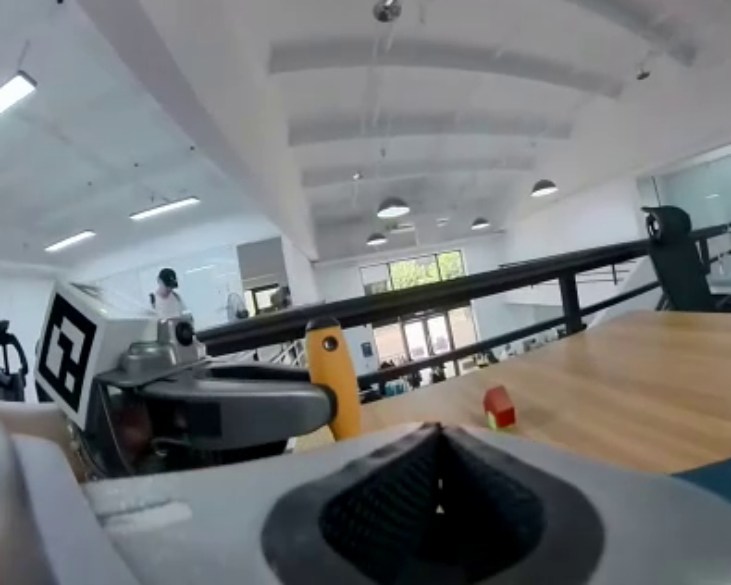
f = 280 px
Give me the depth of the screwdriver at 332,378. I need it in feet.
0.5 ft

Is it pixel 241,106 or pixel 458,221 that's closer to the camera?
pixel 241,106

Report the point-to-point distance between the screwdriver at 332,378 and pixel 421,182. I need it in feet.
21.2 ft

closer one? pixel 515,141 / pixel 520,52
pixel 520,52

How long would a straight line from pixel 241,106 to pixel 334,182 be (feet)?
11.5 ft

